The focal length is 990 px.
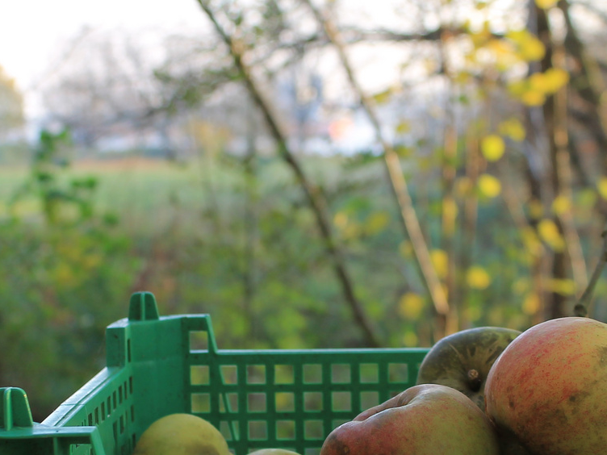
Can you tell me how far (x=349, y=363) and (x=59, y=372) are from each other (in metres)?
4.93

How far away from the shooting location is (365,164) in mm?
5443

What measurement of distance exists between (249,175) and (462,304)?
150cm

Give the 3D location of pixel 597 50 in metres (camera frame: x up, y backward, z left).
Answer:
(1.51, -8.52, -2.51)

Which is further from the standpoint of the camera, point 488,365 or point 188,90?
point 188,90

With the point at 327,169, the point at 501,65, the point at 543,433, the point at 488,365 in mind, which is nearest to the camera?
the point at 543,433

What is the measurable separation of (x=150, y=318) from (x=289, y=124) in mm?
4236

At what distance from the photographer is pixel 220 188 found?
670 centimetres

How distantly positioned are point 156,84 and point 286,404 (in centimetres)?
216

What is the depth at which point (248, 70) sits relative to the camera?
4585 millimetres

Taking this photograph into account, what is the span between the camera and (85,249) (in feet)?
19.8

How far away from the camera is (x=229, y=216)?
22.4 feet

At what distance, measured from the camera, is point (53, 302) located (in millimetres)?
7114

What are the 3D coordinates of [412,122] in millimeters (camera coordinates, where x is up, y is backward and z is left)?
(613, -5779, -636)

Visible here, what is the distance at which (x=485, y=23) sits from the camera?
4958mm

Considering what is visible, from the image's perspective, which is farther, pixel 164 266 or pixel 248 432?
pixel 164 266

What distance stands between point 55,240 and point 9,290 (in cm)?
79

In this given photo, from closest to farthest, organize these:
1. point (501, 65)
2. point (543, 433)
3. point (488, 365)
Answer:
1. point (543, 433)
2. point (488, 365)
3. point (501, 65)

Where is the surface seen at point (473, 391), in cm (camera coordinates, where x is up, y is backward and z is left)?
(-32, -193, -33)

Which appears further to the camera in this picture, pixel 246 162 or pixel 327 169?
pixel 327 169

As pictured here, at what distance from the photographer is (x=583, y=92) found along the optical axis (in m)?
6.51

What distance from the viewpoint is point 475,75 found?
534 cm

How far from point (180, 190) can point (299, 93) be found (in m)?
1.97
